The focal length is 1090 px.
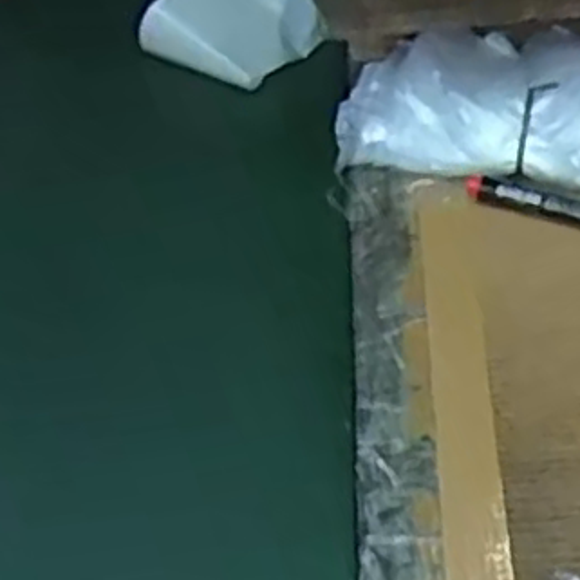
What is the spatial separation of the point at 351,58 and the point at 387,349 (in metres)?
0.273

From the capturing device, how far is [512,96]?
0.738 metres

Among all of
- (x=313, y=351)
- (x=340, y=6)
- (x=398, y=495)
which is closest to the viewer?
(x=398, y=495)

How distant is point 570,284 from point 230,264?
26.6cm

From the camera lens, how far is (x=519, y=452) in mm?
591

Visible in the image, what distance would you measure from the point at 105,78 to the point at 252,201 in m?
0.154

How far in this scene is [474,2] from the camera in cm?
70.7

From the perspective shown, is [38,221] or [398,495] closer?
[398,495]

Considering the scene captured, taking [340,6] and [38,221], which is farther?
[38,221]

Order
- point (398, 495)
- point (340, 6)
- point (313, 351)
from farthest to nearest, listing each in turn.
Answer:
point (313, 351)
point (340, 6)
point (398, 495)

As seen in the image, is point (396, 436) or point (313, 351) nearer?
point (396, 436)

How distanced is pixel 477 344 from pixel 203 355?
0.228 m

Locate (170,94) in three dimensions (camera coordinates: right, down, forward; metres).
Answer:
(-0.090, -0.148, 0.865)

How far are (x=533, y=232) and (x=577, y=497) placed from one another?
197 millimetres

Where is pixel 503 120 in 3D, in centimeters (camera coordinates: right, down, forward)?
(14.3, -11.4, 73.4)

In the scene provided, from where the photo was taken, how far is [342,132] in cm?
79.2

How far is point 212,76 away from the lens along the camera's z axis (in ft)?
2.882

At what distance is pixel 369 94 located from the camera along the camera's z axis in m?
0.783

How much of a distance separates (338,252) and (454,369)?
21.0 cm

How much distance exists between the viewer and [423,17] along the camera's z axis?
0.717 meters

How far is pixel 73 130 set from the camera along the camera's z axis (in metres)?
0.850

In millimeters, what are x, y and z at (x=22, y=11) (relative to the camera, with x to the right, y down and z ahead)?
(-222, -231, 966)

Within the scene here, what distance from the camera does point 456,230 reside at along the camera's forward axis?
707 millimetres
